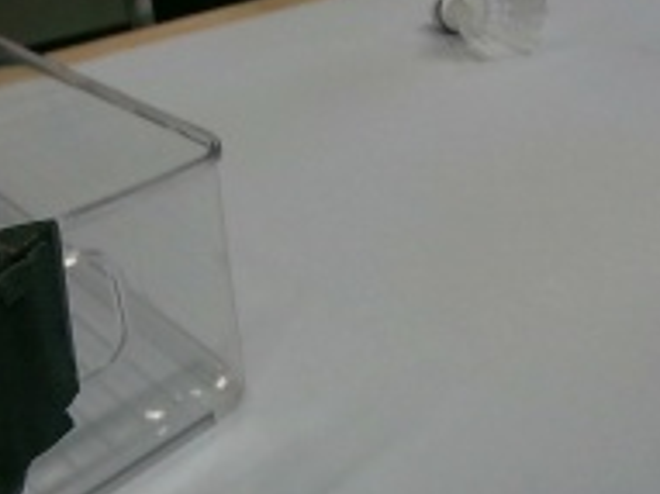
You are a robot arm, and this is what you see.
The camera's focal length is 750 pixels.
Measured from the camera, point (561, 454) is 19.6cm away.
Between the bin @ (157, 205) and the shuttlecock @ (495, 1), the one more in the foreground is the bin.
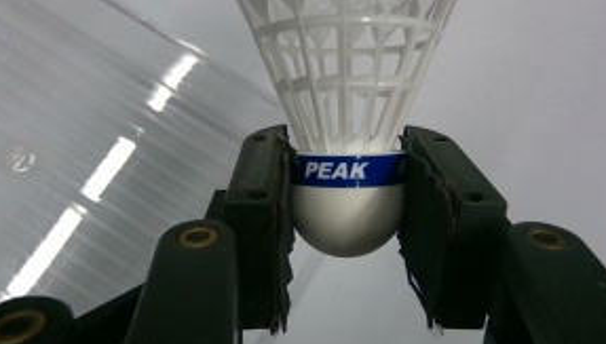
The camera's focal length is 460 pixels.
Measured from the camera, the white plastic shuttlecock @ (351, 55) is 8.1cm away.
